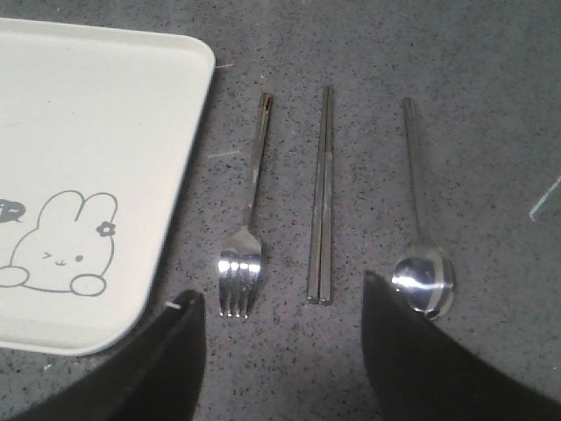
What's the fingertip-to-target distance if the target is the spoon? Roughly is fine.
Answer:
Roughly 173 mm
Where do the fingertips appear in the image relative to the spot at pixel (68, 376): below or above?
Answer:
Above
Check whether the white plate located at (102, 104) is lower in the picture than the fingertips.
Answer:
No
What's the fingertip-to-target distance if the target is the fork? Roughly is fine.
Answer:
Roughly 153 mm
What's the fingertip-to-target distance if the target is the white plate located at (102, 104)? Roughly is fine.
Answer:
Roughly 281 mm
